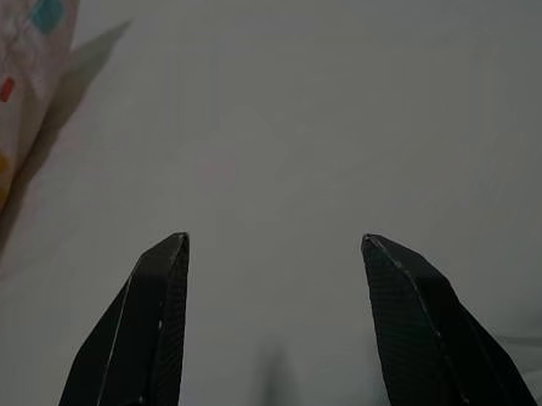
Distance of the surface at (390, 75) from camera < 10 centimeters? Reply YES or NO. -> NO.
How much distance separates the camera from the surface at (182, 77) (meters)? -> It's roughly 0.399 meters from the lens.
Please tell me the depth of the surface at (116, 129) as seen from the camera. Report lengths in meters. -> Maybe 0.389 meters.
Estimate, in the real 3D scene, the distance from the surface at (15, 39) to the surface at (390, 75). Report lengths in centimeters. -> 26.6 centimeters or so.
